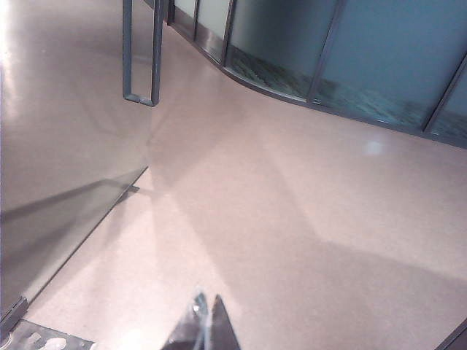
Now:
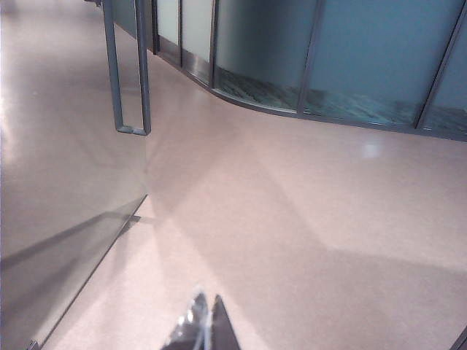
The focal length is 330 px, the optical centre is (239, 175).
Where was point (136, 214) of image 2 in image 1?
[135, 184]
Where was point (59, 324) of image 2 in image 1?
[49, 284]
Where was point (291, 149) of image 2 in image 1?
[296, 137]
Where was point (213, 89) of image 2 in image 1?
[224, 67]
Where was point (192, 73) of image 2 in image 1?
[204, 48]
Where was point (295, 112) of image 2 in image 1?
[304, 101]
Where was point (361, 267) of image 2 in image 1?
[352, 262]
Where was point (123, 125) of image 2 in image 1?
[131, 94]
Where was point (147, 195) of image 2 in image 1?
[148, 167]
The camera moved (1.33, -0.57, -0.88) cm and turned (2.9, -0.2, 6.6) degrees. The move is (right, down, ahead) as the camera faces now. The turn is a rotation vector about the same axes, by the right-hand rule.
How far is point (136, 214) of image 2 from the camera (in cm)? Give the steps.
Match in image 1: (135, 184)
Lens distortion: small
With the camera's turn undone = (135, 184) rotated by (-2.9, 0.2, -6.6) degrees = (139, 213)
Parallax in x = 139 - 136 = 3 px, too small to triangulate
Estimated depth: about 152.4 cm
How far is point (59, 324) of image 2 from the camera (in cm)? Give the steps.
Match in image 1: (49, 284)
Lens distortion: small
With the camera's turn undone = (49, 284) rotated by (-2.9, 0.2, -6.6) degrees = (62, 324)
Parallax in x = 62 - 59 = 3 px, too small to triangulate
Estimated depth: about 101.7 cm
